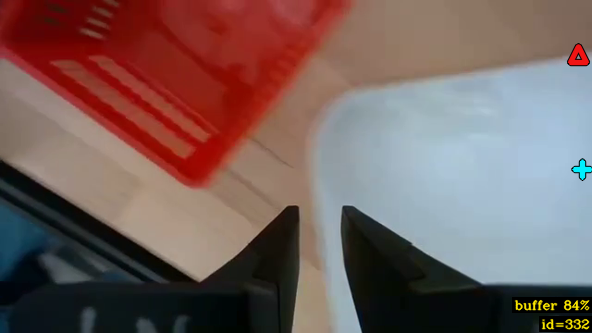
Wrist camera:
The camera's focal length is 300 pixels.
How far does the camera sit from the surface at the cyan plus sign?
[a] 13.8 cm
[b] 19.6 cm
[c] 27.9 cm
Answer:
[b] 19.6 cm
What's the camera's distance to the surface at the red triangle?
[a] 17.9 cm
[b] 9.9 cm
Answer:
[a] 17.9 cm
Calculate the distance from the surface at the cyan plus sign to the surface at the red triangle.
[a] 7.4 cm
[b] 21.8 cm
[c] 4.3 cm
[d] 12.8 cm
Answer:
[a] 7.4 cm
